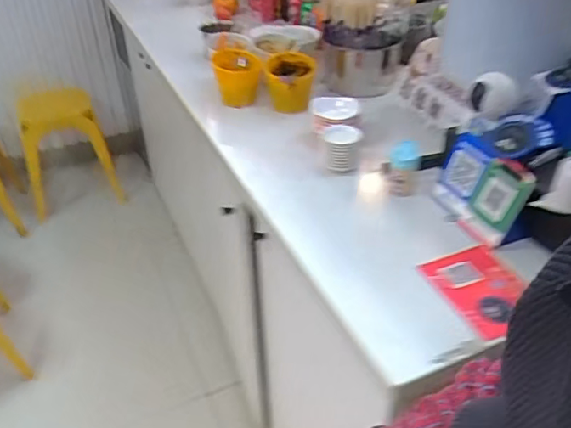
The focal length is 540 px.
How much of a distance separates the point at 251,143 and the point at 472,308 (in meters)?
0.636

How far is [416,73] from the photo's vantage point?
3.925ft

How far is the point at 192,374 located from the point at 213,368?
0.068 meters

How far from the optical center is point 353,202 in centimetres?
100.2

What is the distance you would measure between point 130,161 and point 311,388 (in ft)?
5.473

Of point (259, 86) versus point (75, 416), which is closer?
point (259, 86)

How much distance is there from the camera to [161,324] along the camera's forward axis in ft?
6.734

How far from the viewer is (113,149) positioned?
2799 mm

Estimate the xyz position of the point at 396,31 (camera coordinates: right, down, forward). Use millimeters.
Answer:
(252, -415, 1239)

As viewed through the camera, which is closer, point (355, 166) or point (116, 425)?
point (355, 166)

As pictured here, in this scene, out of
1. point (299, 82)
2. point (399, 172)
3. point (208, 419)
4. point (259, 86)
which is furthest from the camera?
point (208, 419)

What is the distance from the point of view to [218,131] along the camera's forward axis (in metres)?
1.230

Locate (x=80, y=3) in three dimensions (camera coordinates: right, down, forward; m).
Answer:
(-0.871, -0.892, 2.309)

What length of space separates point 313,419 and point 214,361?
0.533 meters

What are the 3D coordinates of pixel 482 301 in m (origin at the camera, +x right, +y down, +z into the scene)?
(0.278, 0.123, 0.769)

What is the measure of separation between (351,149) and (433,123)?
25.3 centimetres

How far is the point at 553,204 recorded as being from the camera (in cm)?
77.2

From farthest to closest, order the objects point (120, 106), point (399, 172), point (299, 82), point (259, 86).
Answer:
1. point (120, 106)
2. point (259, 86)
3. point (299, 82)
4. point (399, 172)

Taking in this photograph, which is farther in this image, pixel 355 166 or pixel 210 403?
pixel 210 403

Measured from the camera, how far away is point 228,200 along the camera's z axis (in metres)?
1.118

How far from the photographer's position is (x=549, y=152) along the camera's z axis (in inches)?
34.52

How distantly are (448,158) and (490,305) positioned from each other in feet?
0.949

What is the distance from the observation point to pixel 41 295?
2.163m
